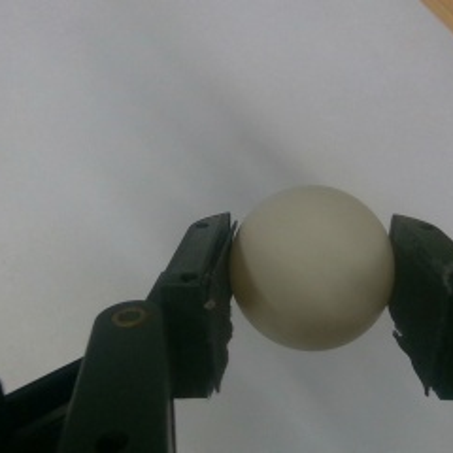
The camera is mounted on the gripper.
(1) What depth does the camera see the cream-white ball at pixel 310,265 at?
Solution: 8.6 cm
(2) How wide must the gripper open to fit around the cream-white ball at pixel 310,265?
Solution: 3.6 cm
